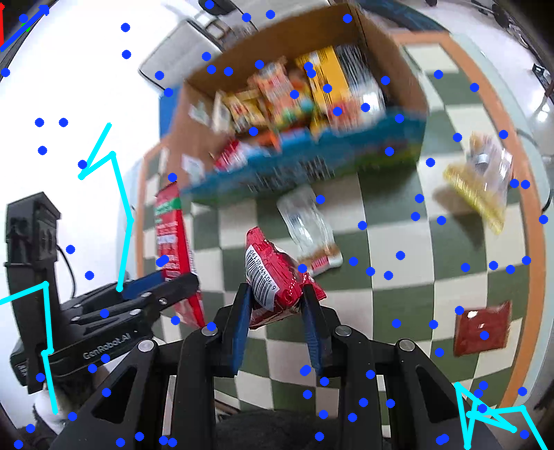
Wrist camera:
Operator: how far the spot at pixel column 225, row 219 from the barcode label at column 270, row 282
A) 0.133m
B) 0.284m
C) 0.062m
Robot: B
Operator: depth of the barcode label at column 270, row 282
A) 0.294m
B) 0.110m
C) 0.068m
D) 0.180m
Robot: B
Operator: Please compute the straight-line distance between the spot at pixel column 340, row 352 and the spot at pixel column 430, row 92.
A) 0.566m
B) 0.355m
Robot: B
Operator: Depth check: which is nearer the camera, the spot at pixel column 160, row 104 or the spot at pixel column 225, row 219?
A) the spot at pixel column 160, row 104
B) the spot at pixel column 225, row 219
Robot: B
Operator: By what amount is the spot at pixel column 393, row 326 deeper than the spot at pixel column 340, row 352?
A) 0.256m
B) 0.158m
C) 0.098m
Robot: B
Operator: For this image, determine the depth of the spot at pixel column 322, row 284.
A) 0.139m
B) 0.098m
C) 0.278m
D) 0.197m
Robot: C
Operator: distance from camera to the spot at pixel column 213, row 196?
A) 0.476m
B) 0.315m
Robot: B
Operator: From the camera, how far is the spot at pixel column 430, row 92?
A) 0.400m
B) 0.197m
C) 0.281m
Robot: B
